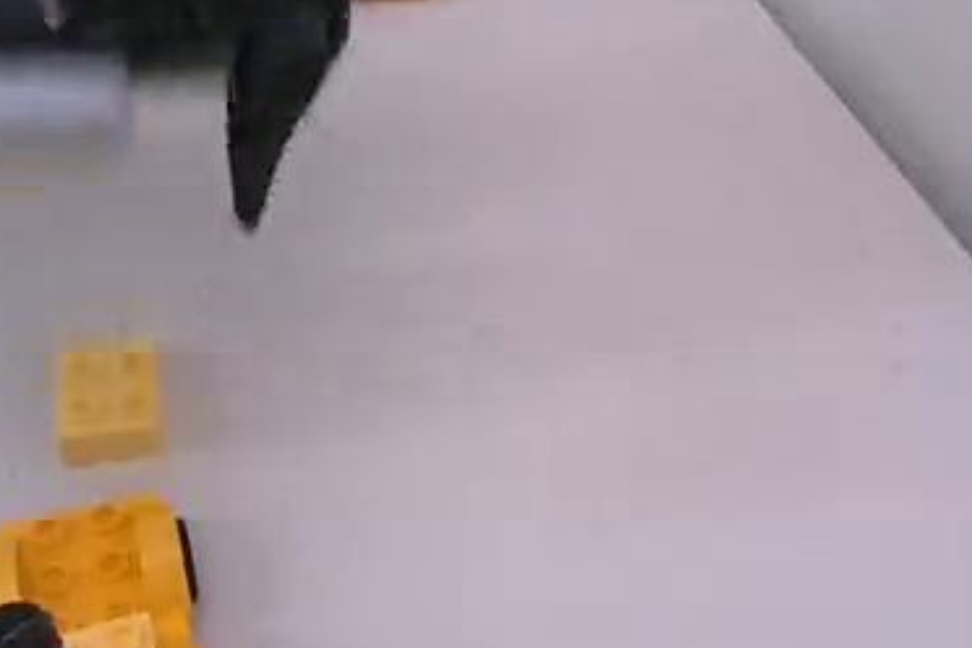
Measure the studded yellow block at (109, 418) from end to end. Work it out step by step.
Actual size ≈ 4.0 cm
Edge pixels: (104, 345), (112, 460)
Size in pixels = √((112 - 104)² + (460 - 345)²) = 115 px
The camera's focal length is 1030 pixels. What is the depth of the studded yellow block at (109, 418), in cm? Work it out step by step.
Distance = focal length × actual size / size in pixels = 1030 × 4.0 / 115 = 35.8 cm
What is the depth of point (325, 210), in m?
0.44
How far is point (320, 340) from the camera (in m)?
0.40
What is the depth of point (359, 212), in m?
0.45
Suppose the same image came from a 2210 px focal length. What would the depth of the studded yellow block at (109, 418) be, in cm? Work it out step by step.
Distance = focal length × actual size / size in pixels = 2210 × 4.0 / 115 = 76.9 cm
